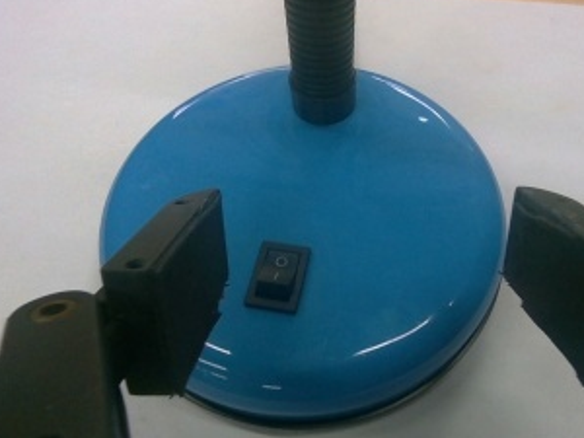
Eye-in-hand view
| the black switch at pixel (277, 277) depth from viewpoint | 4.9 in |
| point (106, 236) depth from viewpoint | 5.7 in |
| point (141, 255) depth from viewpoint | 2.9 in |
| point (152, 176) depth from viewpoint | 6.1 in |
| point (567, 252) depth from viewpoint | 3.0 in |
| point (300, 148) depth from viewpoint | 6.1 in |
